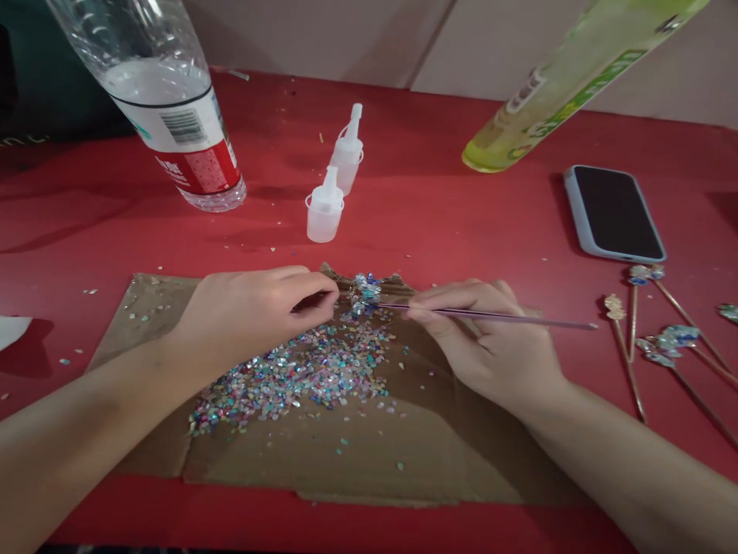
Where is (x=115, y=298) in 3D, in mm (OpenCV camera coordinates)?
(-215, 25, 167)

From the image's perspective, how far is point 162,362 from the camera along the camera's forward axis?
11.8 centimetres

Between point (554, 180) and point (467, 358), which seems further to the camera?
point (554, 180)

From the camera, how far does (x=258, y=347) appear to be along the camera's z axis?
0.149 m

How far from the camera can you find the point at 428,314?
6.57 inches

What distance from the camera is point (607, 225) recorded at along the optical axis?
17.47 inches

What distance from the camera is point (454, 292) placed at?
0.522 ft

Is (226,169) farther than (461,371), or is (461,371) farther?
(226,169)

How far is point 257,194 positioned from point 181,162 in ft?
0.321

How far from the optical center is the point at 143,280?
0.175 m

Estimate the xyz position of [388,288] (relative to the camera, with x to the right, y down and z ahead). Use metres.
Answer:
(0.016, 0.014, 0.232)

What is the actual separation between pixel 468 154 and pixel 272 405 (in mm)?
408

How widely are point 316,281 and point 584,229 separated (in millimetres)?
317

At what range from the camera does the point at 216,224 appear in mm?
226

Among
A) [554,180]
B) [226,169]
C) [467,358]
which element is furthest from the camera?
[554,180]

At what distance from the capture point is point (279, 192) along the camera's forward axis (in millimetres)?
266

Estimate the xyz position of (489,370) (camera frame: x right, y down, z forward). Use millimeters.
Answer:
(66, 71, 158)

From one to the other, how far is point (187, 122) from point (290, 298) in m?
0.161

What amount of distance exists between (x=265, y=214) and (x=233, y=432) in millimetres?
252

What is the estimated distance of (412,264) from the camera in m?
0.263

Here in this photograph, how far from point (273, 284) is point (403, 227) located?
0.178m

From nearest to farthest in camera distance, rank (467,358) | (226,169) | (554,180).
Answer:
(467,358)
(226,169)
(554,180)

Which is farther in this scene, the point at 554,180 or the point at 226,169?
the point at 554,180
